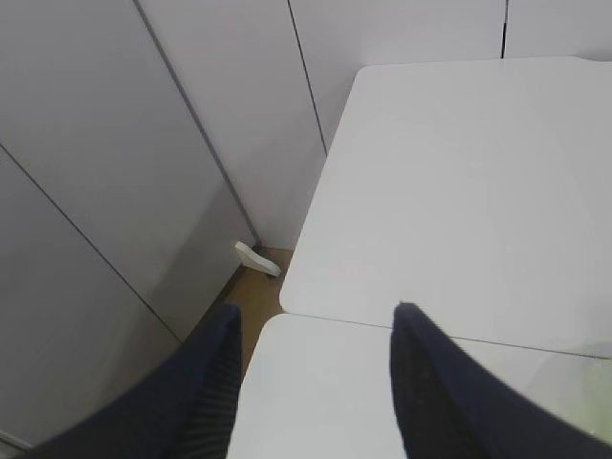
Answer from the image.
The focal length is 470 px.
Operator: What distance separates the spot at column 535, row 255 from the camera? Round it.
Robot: Approximately 60 cm.
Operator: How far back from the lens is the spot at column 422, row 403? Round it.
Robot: Approximately 9 cm.
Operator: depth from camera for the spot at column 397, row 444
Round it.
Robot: Approximately 49 cm.
